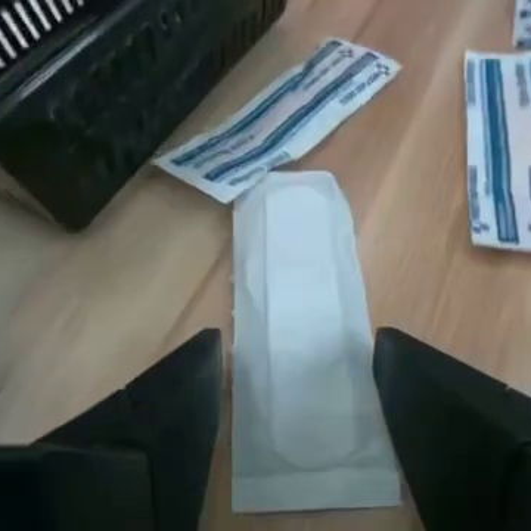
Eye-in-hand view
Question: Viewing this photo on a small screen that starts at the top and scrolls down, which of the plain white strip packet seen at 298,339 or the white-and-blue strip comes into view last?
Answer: The plain white strip packet

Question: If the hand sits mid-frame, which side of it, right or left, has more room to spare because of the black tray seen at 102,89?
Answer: Right

